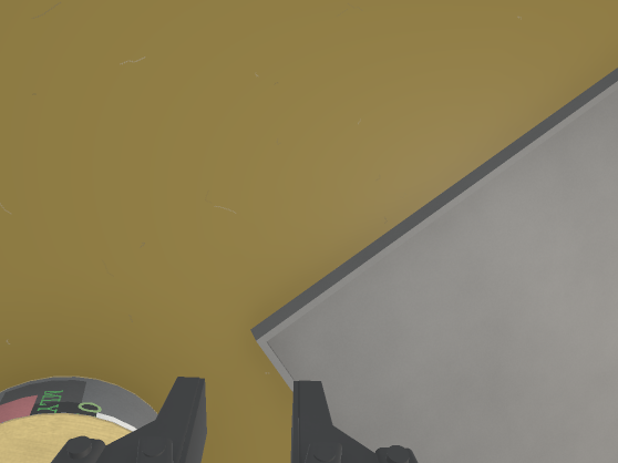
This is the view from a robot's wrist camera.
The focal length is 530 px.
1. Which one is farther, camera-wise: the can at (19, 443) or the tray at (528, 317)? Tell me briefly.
The tray lies farther out.
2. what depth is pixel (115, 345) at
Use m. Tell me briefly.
The camera is 0.196 metres from pixel (115, 345).
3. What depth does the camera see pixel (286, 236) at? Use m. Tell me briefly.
The depth is 0.207 metres.
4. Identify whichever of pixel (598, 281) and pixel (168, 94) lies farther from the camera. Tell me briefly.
Probably pixel (598, 281).
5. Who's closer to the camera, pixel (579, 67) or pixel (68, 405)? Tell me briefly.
Going with pixel (68, 405).
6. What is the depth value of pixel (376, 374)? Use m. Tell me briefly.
Looks like 0.227 metres.
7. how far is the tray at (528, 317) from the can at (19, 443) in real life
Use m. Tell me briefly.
My estimate is 0.206 metres.
